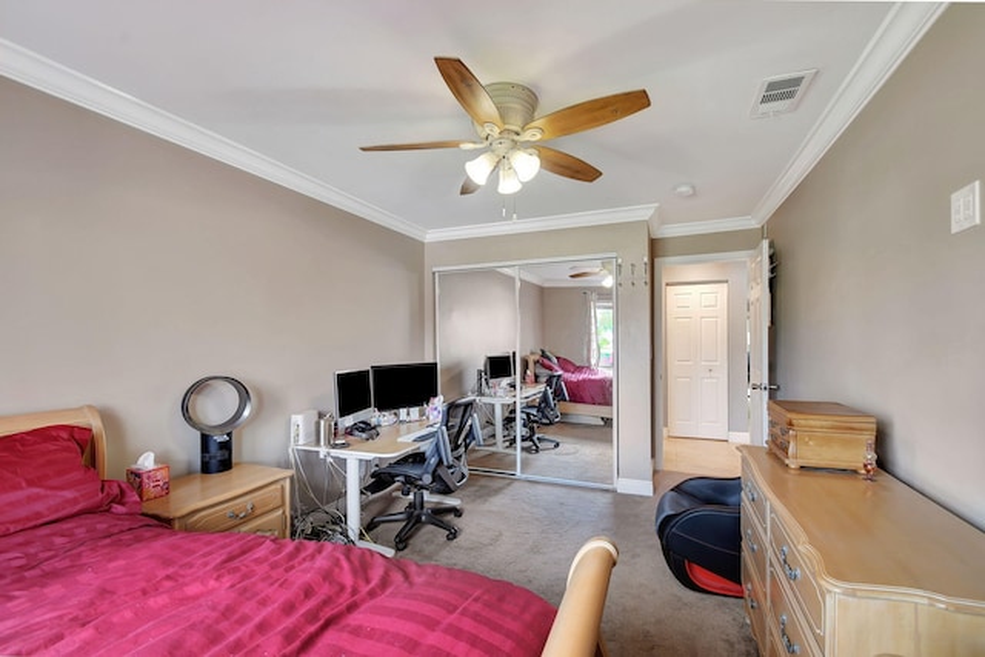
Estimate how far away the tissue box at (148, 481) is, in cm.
201.5
